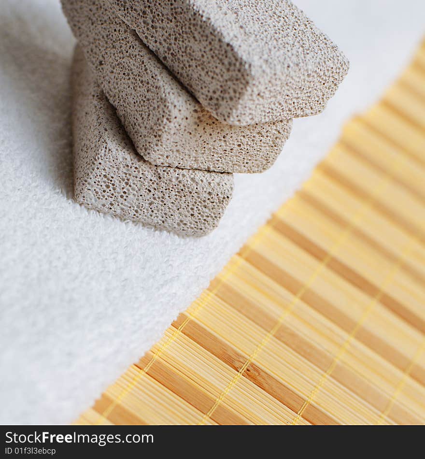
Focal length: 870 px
1. Tell me the distance from the viewpoint to the beige pumice stone at pixel <133, 173>. Answer in cm. Digits only.
26.6
